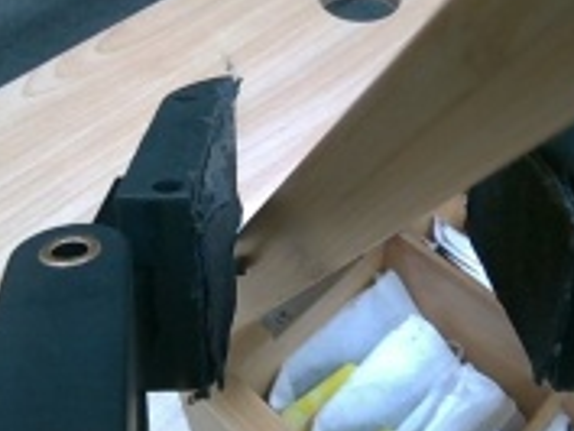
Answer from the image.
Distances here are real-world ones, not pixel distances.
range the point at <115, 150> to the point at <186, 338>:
27.3cm
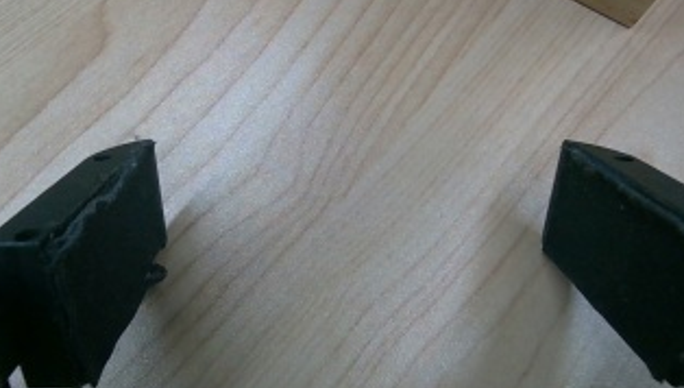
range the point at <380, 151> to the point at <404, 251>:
2.4cm
